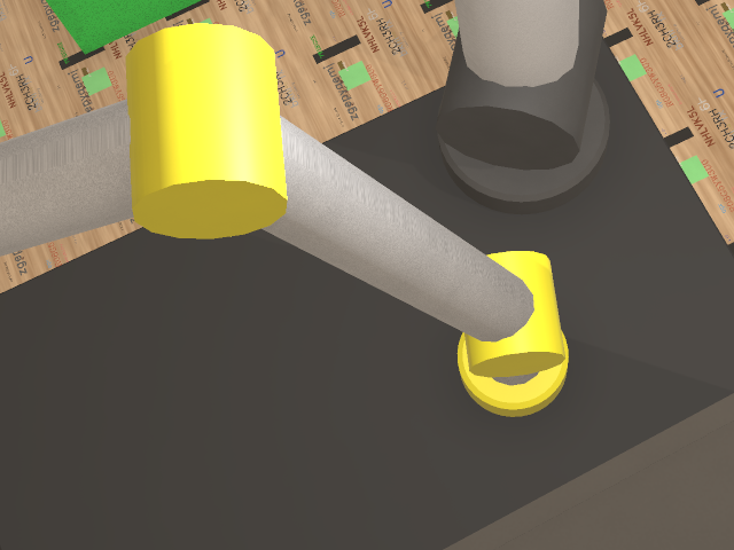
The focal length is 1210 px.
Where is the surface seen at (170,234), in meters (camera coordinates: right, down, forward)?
(-0.081, -0.017, 0.496)

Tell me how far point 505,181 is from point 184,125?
0.496 metres

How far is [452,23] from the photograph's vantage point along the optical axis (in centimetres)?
181.2

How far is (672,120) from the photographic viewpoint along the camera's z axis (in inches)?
67.66

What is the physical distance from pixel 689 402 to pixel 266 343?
12.69 inches

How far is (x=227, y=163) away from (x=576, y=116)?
1.361 ft

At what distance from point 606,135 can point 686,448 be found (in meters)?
0.669

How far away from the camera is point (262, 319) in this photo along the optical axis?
94.8cm

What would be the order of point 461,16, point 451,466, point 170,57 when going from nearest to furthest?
point 170,57 < point 461,16 < point 451,466

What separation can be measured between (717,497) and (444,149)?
2.224 feet

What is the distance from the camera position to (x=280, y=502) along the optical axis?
90.2cm

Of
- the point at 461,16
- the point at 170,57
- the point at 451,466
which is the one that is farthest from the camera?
the point at 451,466

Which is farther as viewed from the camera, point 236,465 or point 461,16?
point 236,465

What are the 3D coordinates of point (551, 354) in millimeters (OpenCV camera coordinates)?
(115, 50, 755)

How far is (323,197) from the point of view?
1.733ft

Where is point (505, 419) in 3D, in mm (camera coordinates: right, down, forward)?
(103, 108, 899)

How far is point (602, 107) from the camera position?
0.929 metres

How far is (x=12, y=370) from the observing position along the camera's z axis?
962 millimetres

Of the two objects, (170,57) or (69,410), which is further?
(69,410)

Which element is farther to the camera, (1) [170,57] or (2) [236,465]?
(2) [236,465]

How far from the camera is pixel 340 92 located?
5.907 feet

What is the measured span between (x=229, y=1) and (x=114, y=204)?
4.729 feet

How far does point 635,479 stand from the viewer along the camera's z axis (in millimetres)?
279
